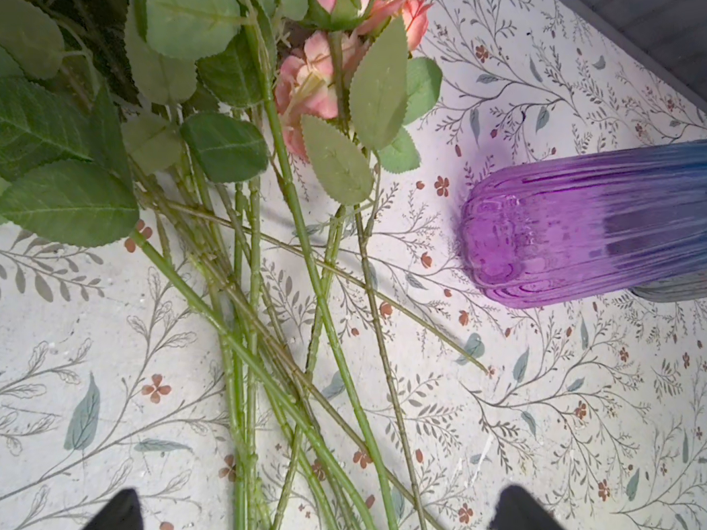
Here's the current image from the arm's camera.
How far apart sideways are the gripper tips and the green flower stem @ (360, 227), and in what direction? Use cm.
right by 2.9 centimetres
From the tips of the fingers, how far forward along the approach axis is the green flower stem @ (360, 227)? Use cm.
19.2 centimetres
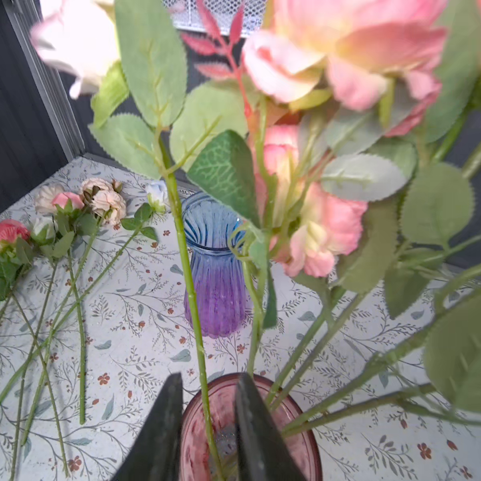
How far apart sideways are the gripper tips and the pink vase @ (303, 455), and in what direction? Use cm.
right by 6.6 centimetres
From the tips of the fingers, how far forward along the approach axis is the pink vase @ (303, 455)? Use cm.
3.9 centimetres
